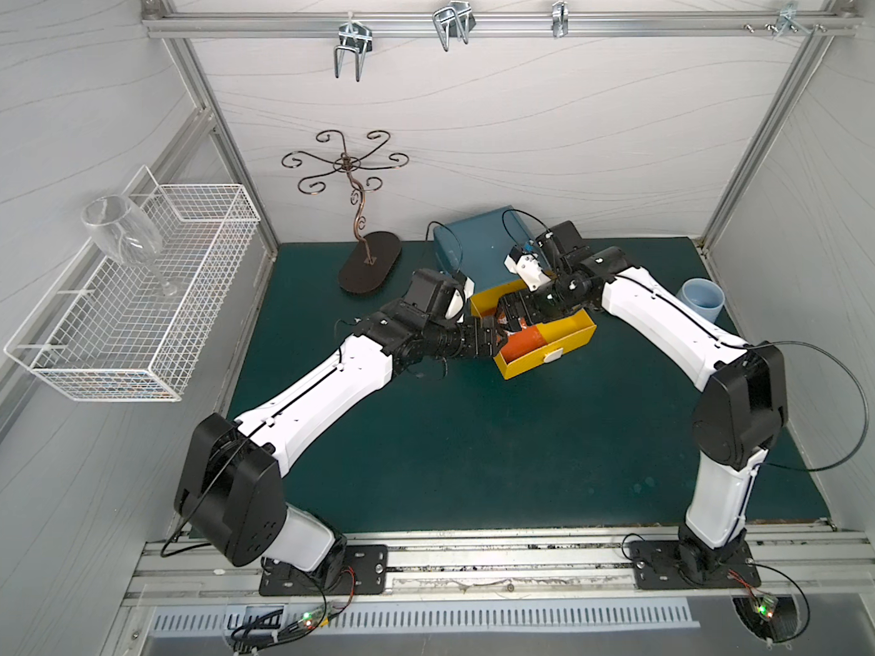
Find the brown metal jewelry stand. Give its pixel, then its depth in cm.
(372, 256), 117.0 cm
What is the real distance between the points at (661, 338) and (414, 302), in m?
0.33
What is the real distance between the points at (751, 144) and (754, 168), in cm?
5.7
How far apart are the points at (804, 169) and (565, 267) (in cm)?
61.6
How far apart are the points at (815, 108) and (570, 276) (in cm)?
67.8
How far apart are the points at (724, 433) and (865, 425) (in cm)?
12.5
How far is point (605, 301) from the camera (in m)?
0.62
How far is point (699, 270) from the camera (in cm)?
120.4
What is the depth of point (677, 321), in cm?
56.3
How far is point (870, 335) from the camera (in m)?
0.77
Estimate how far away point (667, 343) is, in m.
0.56
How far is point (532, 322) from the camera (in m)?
0.76
